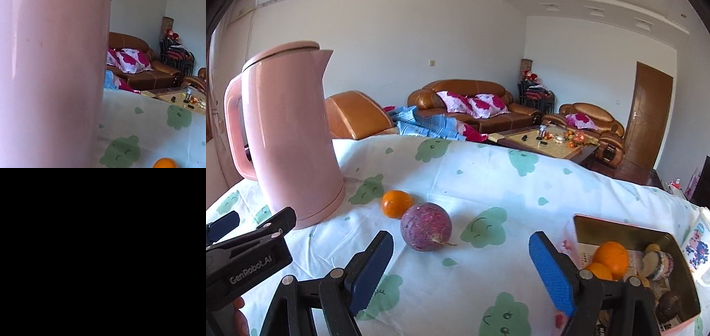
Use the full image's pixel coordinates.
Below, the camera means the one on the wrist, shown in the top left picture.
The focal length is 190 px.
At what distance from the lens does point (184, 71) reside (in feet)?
12.50

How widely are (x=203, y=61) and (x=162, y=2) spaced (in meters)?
1.57

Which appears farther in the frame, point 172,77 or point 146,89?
point 172,77

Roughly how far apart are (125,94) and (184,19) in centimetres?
453.8

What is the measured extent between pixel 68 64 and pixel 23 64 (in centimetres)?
3.3

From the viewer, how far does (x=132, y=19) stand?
356.1 cm

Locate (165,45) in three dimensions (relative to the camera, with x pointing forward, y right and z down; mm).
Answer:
(4003, 1391, -899)

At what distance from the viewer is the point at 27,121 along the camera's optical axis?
13.5cm

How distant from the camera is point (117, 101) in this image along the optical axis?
0.30m

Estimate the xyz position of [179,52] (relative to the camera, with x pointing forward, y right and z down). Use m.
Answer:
(3.760, 1.624, -0.735)

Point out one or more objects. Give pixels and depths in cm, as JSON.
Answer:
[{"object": "pink kettle", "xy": [34, 75], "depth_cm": 13.0}]

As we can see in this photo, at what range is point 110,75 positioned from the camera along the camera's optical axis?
59.48 inches

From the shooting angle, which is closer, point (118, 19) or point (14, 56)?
point (14, 56)

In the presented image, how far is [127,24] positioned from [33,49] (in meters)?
3.59

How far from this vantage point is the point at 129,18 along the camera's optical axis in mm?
3500

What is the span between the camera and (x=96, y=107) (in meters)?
0.18

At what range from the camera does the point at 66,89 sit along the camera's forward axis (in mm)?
145

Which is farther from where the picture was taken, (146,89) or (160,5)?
(160,5)
